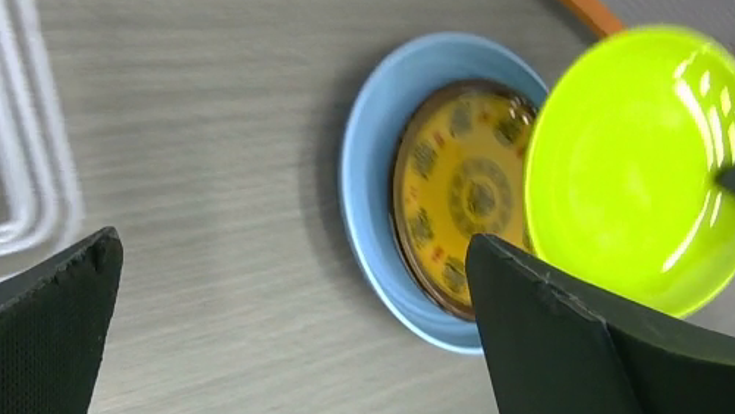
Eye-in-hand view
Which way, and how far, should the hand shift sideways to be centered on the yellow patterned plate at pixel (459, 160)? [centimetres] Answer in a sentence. The left-right offset of the yellow patterned plate at pixel (459, 160) with respect to the end effector is 9.9 cm right.
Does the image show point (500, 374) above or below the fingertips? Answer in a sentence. Point (500, 374) appears below the fingertips in the image.
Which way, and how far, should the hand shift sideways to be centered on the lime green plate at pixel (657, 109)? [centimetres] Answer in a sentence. The left-right offset of the lime green plate at pixel (657, 109) with respect to the end effector is 18.7 cm right.
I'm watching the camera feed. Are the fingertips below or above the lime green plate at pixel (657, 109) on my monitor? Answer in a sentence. In the shot, the fingertips are below the lime green plate at pixel (657, 109).
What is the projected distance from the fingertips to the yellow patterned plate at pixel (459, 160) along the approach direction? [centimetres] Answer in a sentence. The axial distance from the jaws to the yellow patterned plate at pixel (459, 160) is 16.0 cm.
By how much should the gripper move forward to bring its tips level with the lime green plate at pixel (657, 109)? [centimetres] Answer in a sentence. The axial distance from the jaws to the lime green plate at pixel (657, 109) is 13.6 cm.
